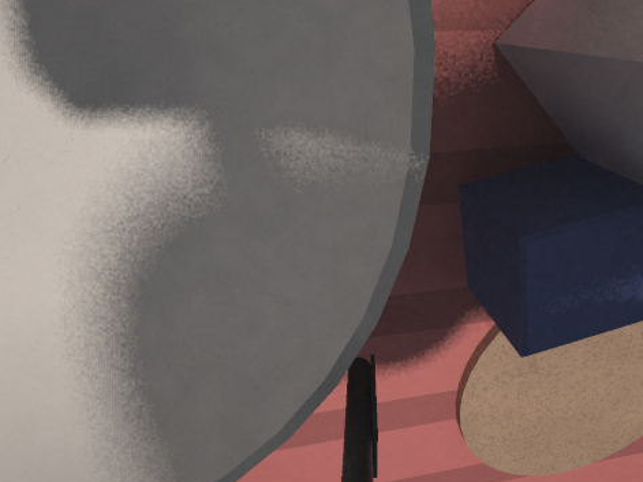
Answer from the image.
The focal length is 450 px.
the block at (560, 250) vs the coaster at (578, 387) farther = The coaster.
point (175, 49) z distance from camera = 9.3 centimetres.
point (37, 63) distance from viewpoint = 9.3 centimetres.
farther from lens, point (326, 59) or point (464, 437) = Point (464, 437).
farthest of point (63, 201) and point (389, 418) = Point (389, 418).
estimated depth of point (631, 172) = 9.9 centimetres.
